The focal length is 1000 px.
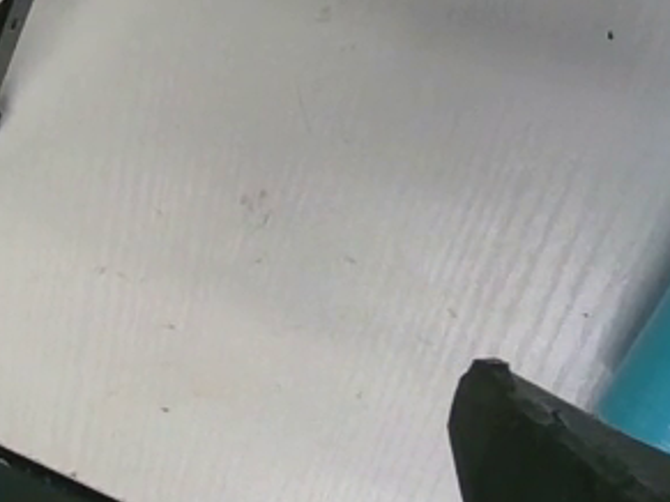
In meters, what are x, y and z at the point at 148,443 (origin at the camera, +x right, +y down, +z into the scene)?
(-0.061, 0.063, 0.319)

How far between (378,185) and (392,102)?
23mm

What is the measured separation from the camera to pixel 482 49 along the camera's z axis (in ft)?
0.840

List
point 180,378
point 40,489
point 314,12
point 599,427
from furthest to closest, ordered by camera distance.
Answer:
point 40,489 → point 180,378 → point 314,12 → point 599,427

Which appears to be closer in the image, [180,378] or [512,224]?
[512,224]

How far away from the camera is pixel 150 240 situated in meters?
0.296

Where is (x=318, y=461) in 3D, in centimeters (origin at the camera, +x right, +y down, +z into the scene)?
(-0.6, 6.4, 30.4)

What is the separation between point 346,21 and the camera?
0.262 m

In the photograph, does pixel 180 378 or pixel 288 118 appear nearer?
pixel 288 118

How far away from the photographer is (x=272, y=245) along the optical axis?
0.287 meters

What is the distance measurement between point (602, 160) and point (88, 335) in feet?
0.529

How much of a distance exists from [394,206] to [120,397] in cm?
11.2

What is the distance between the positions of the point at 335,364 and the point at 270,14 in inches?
3.98

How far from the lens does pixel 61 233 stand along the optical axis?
0.304 m

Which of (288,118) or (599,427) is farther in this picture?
(288,118)

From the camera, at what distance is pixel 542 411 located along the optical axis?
123 mm

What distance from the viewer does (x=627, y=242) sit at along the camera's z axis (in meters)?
0.262

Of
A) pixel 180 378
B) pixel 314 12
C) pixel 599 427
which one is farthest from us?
pixel 180 378

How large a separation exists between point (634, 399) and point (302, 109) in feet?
0.363

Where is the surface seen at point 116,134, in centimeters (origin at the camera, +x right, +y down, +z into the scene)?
(-6.5, -3.4, 28.8)

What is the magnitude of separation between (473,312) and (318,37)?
0.084 m

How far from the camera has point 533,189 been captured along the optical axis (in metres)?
0.264

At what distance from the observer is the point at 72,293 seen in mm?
309
